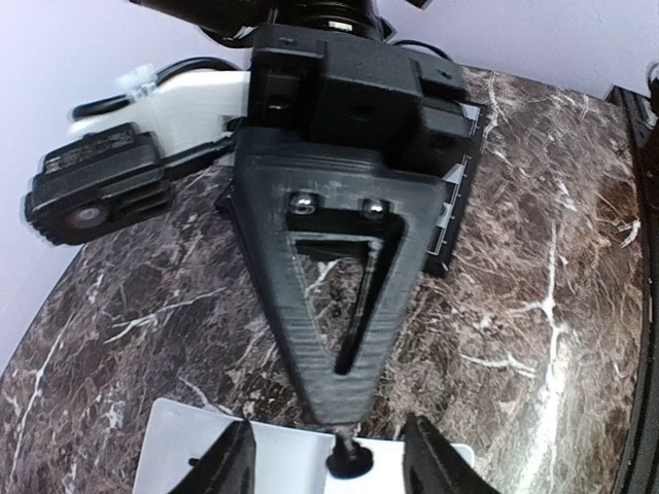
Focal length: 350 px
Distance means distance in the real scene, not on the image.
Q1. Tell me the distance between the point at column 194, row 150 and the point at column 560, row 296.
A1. Just about 332 mm.

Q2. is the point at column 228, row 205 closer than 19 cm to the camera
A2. No

